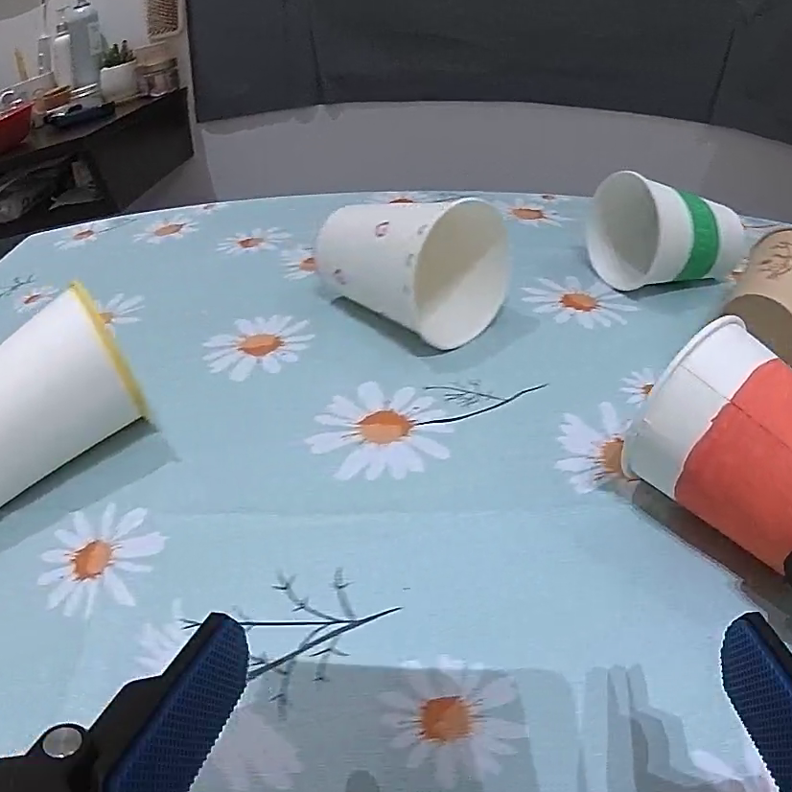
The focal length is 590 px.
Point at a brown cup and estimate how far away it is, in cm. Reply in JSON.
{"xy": [791, 290], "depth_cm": 26.3}
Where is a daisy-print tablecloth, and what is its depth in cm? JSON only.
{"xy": [388, 558], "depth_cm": 19.7}
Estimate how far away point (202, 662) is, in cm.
9.0
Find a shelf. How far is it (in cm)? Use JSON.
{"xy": [24, 155], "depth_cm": 57.1}
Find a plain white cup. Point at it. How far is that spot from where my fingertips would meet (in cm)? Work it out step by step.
Where the fingertips would meet: pixel (480, 606), depth ≈ 13.1 cm
Plain white cup: pixel (422, 270), depth ≈ 27.3 cm
Ahead = object depth - fingertip depth = 27.3 - 13.1 = 14.2 cm
Right of the fingertips ≈ -2.8 cm
Down from the fingertips ≈ -12.2 cm
Straight-line distance = sqrt(ahead^2 + right^2 + down^2) = sqrt(14.2^2 + (-2.8)^2 + (-12.2)^2) = 18.9 cm
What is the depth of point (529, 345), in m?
0.300
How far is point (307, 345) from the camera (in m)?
0.292
